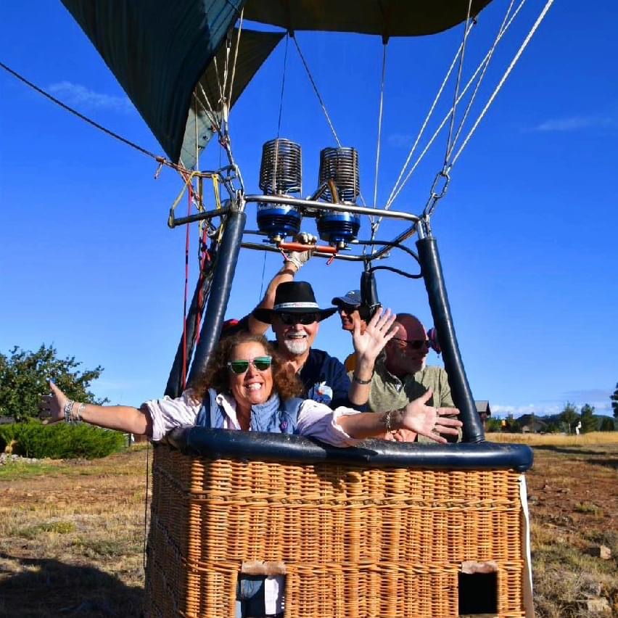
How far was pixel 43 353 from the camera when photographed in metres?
31.5

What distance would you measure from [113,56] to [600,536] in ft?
19.3

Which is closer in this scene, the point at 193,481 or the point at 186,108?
the point at 193,481

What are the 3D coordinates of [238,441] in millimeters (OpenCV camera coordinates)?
(-187, 351, 1909)

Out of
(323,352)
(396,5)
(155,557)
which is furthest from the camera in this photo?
(396,5)

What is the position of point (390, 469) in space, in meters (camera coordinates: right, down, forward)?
(0.23, 0.45, 2.03)

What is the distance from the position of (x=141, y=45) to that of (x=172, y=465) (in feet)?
7.14

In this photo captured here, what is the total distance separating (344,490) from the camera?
1997 millimetres

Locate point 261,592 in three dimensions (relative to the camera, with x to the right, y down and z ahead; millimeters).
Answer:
(-130, 779, 1978)

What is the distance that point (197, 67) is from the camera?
9.30ft

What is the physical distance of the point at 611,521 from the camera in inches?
316

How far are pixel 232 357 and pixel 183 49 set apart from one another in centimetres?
135

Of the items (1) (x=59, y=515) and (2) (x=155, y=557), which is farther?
(1) (x=59, y=515)

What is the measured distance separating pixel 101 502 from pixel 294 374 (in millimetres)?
7614

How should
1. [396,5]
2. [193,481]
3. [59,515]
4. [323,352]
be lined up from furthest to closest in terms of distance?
[59,515] > [396,5] > [323,352] > [193,481]

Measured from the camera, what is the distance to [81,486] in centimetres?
1195

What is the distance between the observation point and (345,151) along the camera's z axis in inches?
133

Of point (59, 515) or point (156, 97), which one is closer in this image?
point (156, 97)

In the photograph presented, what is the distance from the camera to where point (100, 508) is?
28.0 ft

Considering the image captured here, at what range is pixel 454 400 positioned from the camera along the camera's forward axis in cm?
245

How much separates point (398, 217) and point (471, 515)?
1210mm

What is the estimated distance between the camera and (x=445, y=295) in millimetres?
2619

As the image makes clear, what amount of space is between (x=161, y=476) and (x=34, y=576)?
10.1 ft
